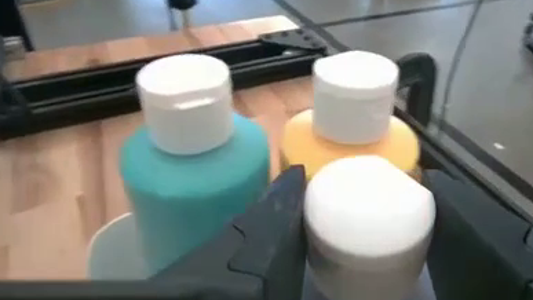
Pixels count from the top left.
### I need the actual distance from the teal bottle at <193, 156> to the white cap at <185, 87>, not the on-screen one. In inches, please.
1

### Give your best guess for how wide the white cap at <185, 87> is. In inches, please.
1

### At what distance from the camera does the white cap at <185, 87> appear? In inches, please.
5

